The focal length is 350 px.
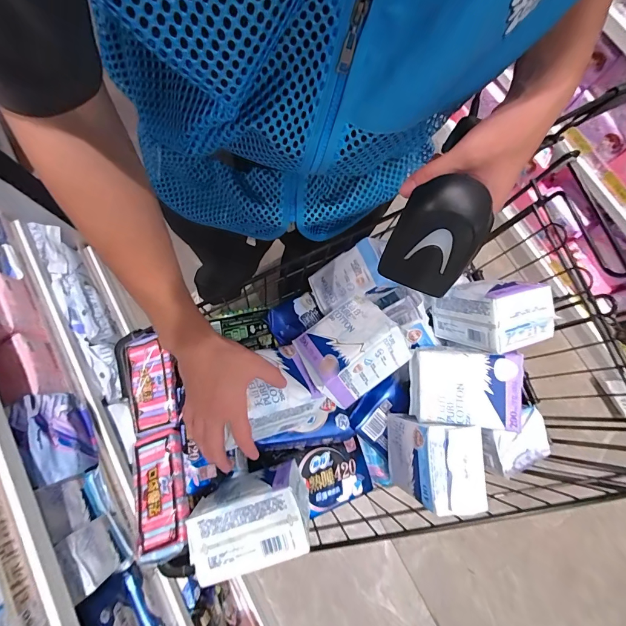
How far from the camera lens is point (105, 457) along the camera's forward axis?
771mm

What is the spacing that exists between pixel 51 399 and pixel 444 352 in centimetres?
70.3

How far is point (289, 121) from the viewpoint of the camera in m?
0.269

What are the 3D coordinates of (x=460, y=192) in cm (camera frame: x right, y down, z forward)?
(11.2, -9.2, 26.3)

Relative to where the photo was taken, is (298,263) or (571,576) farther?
(571,576)

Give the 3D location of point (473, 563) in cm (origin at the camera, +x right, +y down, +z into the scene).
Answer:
(52.4, 81.8, 115.7)

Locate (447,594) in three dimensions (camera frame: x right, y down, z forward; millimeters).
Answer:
(426, 893, 1129)

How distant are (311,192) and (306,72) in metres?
0.170

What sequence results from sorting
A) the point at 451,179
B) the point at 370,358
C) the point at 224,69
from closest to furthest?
1. the point at 224,69
2. the point at 451,179
3. the point at 370,358

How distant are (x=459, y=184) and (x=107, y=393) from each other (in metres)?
0.960

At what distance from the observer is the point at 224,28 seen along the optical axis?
0.180 m

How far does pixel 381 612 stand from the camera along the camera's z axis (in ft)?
3.604

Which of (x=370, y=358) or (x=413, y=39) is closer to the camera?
(x=413, y=39)

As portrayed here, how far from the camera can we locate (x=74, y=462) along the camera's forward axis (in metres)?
0.643

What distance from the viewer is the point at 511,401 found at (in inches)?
16.61

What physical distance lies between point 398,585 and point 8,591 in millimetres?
1071

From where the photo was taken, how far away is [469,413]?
1.413 ft

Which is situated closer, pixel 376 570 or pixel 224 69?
pixel 224 69

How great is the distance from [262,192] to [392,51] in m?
0.220

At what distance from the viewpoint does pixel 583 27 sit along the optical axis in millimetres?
245

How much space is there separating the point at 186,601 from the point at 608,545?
141.2 centimetres

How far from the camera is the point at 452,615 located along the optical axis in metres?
1.105

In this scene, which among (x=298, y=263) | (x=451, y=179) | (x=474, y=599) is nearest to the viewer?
(x=451, y=179)
